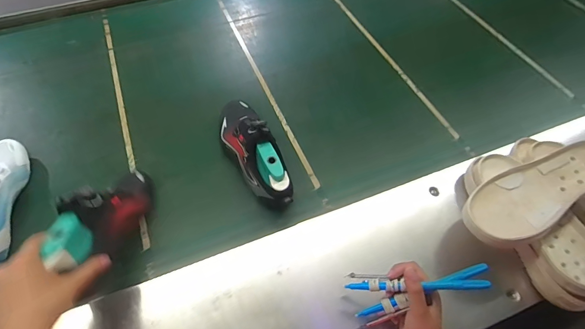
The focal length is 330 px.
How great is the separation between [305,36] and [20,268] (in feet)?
2.405

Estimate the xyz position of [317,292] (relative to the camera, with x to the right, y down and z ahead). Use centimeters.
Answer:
(3.6, 19.3, 50.4)

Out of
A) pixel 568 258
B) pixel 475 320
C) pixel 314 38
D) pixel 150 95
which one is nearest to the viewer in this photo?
pixel 568 258

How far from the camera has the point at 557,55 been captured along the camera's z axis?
3.659 feet

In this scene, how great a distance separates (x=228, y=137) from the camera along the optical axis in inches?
24.68

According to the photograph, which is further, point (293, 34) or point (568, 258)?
point (293, 34)

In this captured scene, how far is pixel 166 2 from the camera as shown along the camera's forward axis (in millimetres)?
904

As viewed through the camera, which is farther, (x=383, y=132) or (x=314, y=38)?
(x=314, y=38)

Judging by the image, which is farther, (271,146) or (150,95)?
(150,95)

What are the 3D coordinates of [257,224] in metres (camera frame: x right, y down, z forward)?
(-0.064, 0.108, 0.594)

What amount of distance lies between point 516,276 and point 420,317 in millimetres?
226

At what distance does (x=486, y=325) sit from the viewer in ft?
1.698

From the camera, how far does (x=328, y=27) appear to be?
2.780 feet

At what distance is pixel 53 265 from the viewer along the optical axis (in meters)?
0.367

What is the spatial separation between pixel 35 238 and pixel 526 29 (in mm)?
1443

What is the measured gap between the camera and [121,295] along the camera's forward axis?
47.5 cm

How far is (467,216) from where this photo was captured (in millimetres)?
479

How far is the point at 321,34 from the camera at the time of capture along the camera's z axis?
2.733 feet

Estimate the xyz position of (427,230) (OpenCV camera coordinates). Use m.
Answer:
(0.223, 0.110, 0.567)

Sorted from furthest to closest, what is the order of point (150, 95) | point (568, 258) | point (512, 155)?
point (150, 95), point (512, 155), point (568, 258)

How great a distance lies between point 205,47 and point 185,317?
2.005 feet

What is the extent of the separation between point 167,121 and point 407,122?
506mm

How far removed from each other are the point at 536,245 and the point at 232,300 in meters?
0.442
